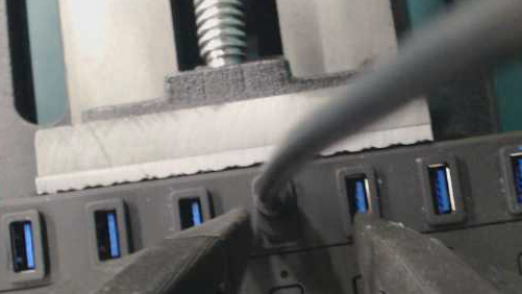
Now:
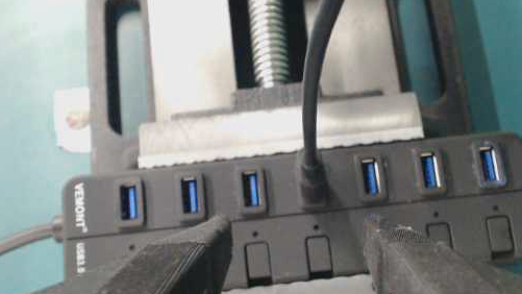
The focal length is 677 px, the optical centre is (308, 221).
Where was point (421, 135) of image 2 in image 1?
[429, 136]
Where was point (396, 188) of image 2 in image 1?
[394, 214]
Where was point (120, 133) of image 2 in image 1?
[34, 122]
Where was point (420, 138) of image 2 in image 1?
[428, 141]
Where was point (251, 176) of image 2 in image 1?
[193, 203]
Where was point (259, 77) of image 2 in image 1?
[206, 51]
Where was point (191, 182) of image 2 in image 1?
[109, 214]
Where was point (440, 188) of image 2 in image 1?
[456, 213]
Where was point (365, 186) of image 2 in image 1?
[351, 213]
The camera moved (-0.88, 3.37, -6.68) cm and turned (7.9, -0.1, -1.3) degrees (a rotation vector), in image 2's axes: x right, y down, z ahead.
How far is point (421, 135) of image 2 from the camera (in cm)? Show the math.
Match in image 1: (429, 136)
Lens distortion: small
With the camera's turn undone = (429, 136) rotated by (-7.9, 0.1, 1.3) degrees = (430, 233)
Parallax in y = 233 − 135 = 98 px
Pixels from centre = 233 − 221 = 12 px
Depth = (focal length × move down − pixels from centre × move ahead) / parallax = (677 × 3.37 − 12 × (-6.68)) / 98 = (2281.49 − (-80.16)) / 98 = 2361.65 / 98 = 24.1 cm
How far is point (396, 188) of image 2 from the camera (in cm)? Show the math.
Match in image 1: (394, 214)
Lens distortion: small
With the camera's turn undone = (394, 214) rotated by (-7.9, 0.1, 1.3) degrees = (395, 310)
Parallax in y = 310 − 188 = 122 px
Pixels from centre = 310 − 221 = 89 px
Depth = (focal length × move down − pixels from centre × move ahead) / parallax = (677 × 3.37 − 89 × (-6.68)) / 122 = (2281.49 − (-594.52)) / 122 = 2876.01 / 122 = 23.6 cm
